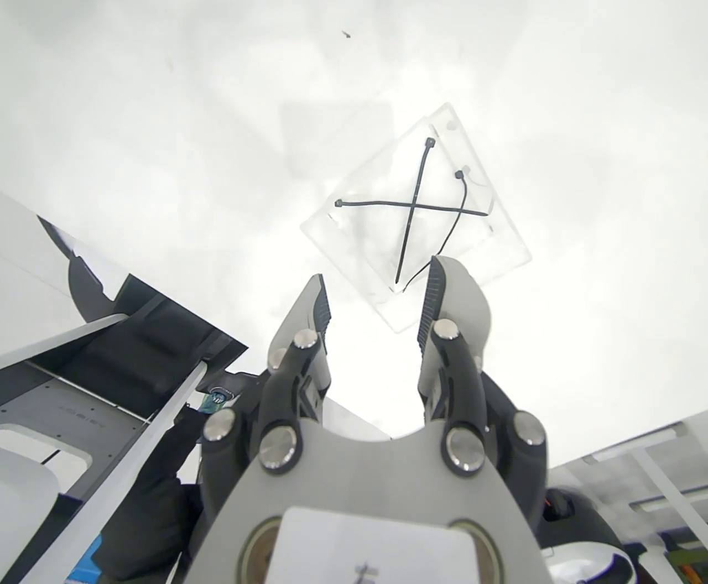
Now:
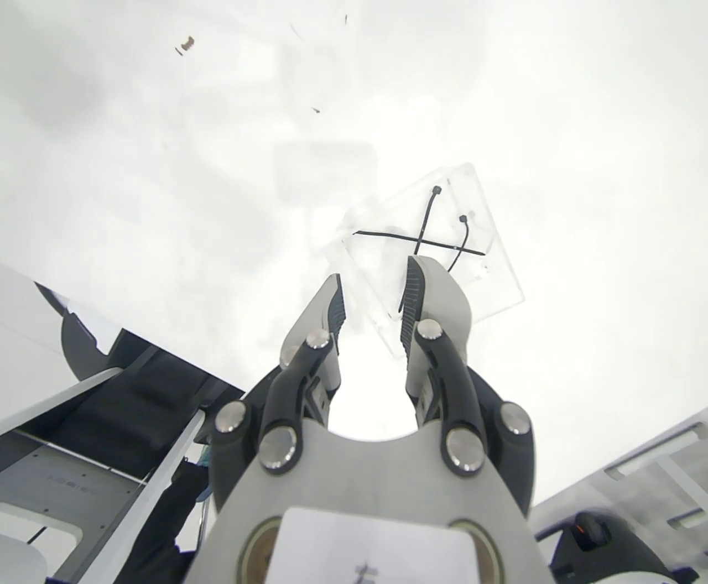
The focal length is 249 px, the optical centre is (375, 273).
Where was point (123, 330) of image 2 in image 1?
[129, 276]
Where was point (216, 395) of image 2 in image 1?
[219, 349]
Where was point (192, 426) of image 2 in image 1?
[194, 376]
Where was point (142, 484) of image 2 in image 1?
[147, 423]
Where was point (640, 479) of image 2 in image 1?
[613, 466]
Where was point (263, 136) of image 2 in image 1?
[282, 69]
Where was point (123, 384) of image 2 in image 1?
[128, 330]
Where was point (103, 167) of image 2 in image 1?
[105, 92]
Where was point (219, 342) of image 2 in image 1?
[225, 295]
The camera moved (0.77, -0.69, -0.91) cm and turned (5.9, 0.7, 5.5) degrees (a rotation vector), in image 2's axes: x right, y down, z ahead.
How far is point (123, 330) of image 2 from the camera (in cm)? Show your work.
In image 1: (129, 276)
Lens distortion: small
Without the rotation = (129, 276) rotated by (-5.9, -0.7, -5.5) degrees = (123, 326)
Shift in y = 326 − 330 = -4 px, too small to triangulate
Estimated depth ≈ 55.8 cm
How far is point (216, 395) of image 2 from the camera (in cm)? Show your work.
In image 1: (219, 349)
Lens distortion: small
Without the rotation = (219, 349) rotated by (-5.9, -0.7, -5.5) degrees = (218, 395)
Shift in x = 218 − 216 = 2 px, too small to triangulate
Estimated depth ≈ 60.4 cm
